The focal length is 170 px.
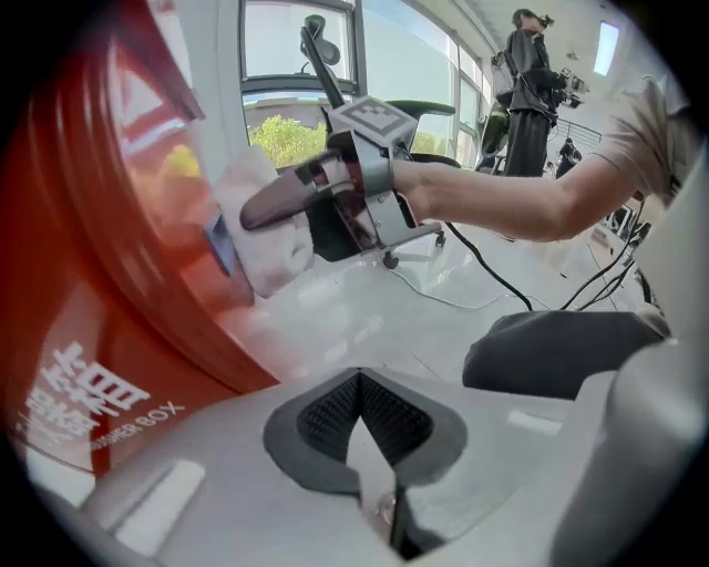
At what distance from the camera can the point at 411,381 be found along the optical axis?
0.084 metres

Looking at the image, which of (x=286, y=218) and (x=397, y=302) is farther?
(x=397, y=302)

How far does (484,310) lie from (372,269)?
47.9 centimetres

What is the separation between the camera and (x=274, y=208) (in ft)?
0.411

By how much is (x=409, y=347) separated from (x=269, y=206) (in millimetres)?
466

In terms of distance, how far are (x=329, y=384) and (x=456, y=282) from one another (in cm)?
71.7

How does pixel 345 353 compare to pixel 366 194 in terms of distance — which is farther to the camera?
pixel 345 353

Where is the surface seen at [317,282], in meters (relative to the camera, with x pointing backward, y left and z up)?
(-0.694, 0.166, 0.012)

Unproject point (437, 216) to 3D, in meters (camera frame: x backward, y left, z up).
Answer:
(-0.169, -0.090, 0.078)

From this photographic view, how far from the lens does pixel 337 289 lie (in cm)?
65.7

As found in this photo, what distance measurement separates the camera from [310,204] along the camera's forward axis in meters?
0.136

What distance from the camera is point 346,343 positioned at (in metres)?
0.477

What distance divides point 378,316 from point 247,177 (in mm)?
500

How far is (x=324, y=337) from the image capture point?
1.628 ft

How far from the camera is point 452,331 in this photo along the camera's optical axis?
1.553 ft

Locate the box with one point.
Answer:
(100, 277)

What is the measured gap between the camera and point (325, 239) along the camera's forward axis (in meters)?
0.168

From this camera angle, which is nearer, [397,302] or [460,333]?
[460,333]
